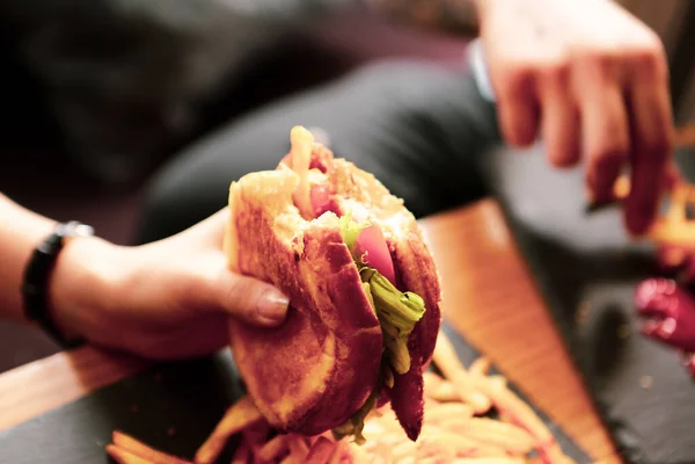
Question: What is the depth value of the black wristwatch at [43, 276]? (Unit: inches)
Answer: From the viewpoint of this photo, the black wristwatch at [43, 276] is 21.3 in away.

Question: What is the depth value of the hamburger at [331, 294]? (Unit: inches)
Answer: From the viewpoint of this photo, the hamburger at [331, 294] is 16.7 in away.

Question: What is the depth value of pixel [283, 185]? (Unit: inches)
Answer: From the viewpoint of this photo, pixel [283, 185] is 17.8 in away.

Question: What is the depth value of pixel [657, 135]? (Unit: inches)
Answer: From the viewpoint of this photo, pixel [657, 135] is 24.9 in away.

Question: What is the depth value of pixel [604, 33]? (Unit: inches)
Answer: From the viewpoint of this photo, pixel [604, 33] is 25.3 in away.

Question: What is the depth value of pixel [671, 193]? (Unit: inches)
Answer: From the viewpoint of this photo, pixel [671, 193] is 28.4 in away.

